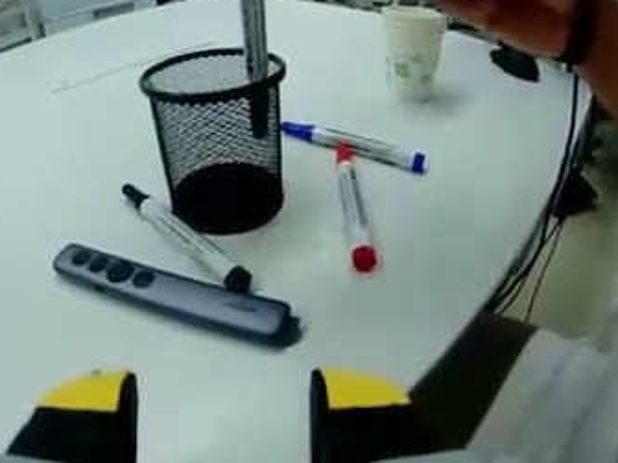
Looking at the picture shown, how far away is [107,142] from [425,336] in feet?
1.076

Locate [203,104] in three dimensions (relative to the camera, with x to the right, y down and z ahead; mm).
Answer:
(-52, -64, 184)

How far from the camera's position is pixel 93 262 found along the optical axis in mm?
204

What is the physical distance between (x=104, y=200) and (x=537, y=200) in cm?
35.1

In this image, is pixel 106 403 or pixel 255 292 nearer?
pixel 106 403

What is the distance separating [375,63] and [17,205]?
19.12 inches

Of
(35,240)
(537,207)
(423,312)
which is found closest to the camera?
(423,312)

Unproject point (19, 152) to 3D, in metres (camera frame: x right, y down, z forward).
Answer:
(-0.309, -0.080, 0.327)

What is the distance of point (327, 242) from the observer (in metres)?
0.245

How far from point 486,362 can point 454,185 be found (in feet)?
0.551

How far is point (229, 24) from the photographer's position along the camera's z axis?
720 mm

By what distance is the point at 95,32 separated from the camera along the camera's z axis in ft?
2.574

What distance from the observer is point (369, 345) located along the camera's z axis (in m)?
0.191

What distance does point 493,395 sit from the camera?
293 mm

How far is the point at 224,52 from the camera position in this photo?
0.798ft

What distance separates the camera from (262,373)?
0.177m

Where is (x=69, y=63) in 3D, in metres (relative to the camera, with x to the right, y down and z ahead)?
(-0.438, -0.311, 0.573)

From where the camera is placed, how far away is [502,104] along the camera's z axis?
1.402ft

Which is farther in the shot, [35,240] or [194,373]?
[35,240]

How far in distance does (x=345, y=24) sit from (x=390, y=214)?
605 millimetres

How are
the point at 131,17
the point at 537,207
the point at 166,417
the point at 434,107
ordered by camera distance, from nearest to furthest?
the point at 166,417, the point at 537,207, the point at 434,107, the point at 131,17

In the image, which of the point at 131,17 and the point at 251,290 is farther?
the point at 131,17

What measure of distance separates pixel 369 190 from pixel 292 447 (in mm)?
190
